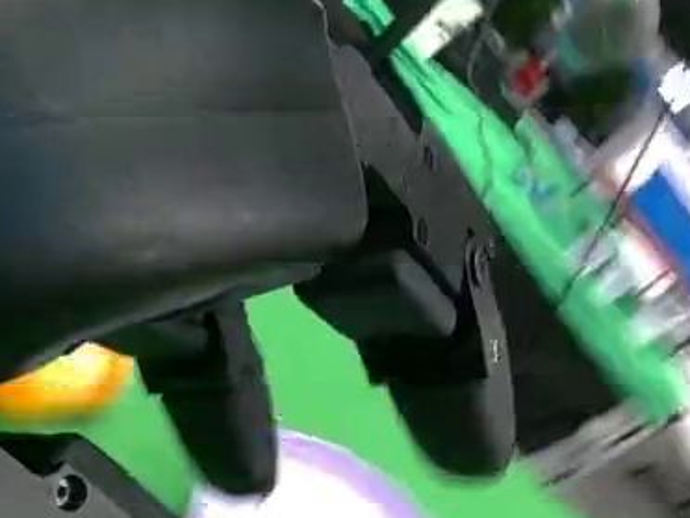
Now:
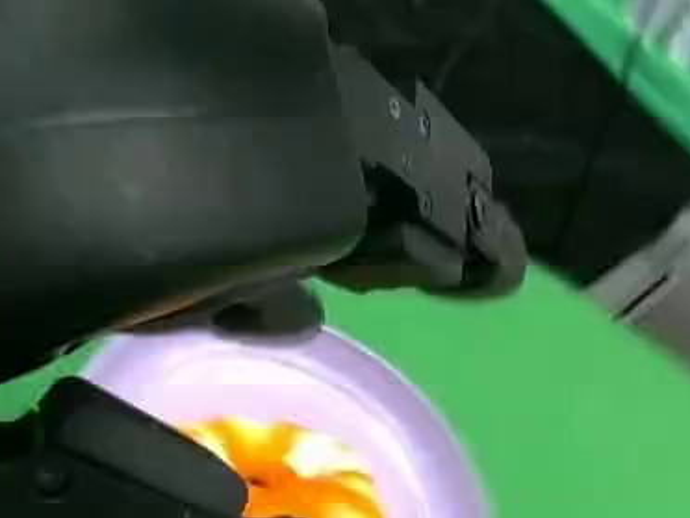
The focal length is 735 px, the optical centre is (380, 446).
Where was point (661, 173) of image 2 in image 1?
[580, 383]
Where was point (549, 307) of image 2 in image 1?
[512, 478]
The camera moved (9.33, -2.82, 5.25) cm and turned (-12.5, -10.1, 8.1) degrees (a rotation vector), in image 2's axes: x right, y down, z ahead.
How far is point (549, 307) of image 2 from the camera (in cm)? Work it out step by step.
Same point in image 1: (512, 478)
Lens distortion: small
Without the rotation = (512, 478) rotated by (12.5, 10.1, -8.1) degrees = (647, 284)
Parallax in x = 647 - 549 = 98 px
Pixels from centre = 647 - 380 = 267 px
Depth = (focal length · move right - pixels from centre · move ahead) / parallax = (735 · 9.33 - 267 · 5.25) / 98 = (6857.55 - 1401.75) / 98 = 5455.8 / 98 = 55.7 cm
